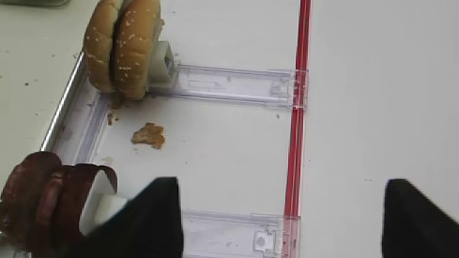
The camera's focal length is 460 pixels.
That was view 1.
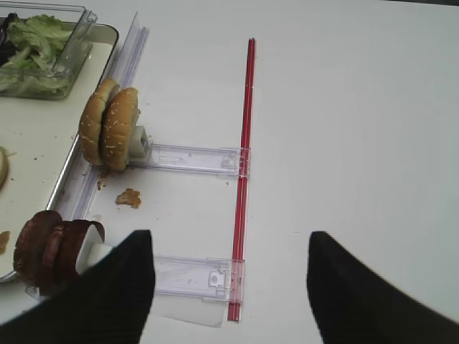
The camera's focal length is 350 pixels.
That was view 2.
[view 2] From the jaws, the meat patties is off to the left as seen in the photo.
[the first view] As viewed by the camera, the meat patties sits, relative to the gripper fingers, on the left.
